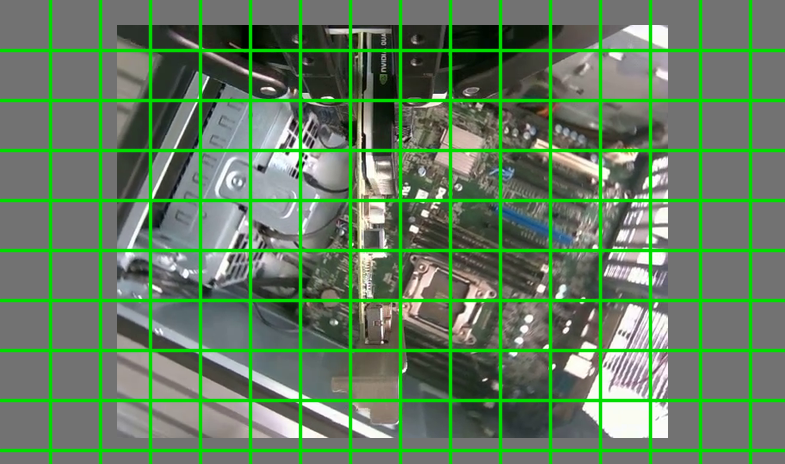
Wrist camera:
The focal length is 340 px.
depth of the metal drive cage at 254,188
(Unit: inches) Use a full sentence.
The distance between the camera and the metal drive cage at 254,188 comes out to 12 inches.
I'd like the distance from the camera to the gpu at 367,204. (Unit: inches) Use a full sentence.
The camera sees the gpu at 367,204 at a depth of 6 inches.
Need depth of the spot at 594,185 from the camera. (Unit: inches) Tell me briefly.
The scene depth at the spot at 594,185 is 14 inches.
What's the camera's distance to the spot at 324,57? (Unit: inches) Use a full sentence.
The camera sees the spot at 324,57 at a depth of 3 inches.
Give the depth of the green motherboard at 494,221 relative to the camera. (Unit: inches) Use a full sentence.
The range from the camera to the green motherboard at 494,221 is 15 inches.
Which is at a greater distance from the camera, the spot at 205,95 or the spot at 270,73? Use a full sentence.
Comparing how far the spot at 205,95 and the spot at 270,73 are from the camera, the farther is the spot at 205,95.
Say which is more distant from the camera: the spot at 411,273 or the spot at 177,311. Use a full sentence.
Comparing the spot at 411,273 with the spot at 177,311, the object at greater depth is the spot at 411,273.
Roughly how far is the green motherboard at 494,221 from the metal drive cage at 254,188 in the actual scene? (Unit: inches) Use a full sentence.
The distance from the green motherboard at 494,221 to the metal drive cage at 254,188 is 10 inches.
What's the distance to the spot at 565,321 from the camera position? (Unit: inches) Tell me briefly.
The spot at 565,321 is at a depth of 14 inches.
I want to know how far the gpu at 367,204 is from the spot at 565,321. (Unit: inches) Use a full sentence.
Taking depth into account, the gpu at 367,204 and the spot at 565,321 are 12 inches apart.
